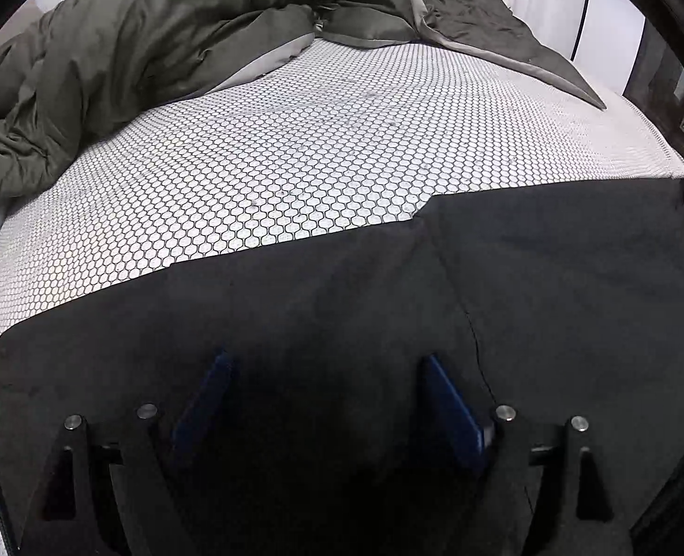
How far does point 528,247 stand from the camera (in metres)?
0.189

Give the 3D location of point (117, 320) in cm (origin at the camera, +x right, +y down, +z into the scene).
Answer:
(-15.5, 2.9, 15.4)

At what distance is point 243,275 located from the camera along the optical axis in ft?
0.570

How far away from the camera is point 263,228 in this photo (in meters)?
0.195

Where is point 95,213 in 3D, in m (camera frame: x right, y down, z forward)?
(-0.251, -0.067, 0.210)

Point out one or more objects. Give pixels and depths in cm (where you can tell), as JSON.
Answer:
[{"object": "white honeycomb-patterned sheet", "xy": [311, 169], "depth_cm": 23.0}, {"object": "dark olive duvet", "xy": [115, 61]}]

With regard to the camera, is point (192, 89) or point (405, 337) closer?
point (405, 337)

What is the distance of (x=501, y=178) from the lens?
233 millimetres

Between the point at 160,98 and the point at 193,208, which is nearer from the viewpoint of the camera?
the point at 193,208

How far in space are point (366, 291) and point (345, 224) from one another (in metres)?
0.055

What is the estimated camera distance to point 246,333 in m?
0.154

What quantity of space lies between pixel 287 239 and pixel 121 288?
132 millimetres

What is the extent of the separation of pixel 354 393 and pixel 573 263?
203mm

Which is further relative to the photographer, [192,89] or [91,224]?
[192,89]

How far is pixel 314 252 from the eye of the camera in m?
0.182

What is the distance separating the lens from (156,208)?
208 millimetres

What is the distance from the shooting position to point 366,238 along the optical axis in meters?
0.187

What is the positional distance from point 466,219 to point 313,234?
113 mm
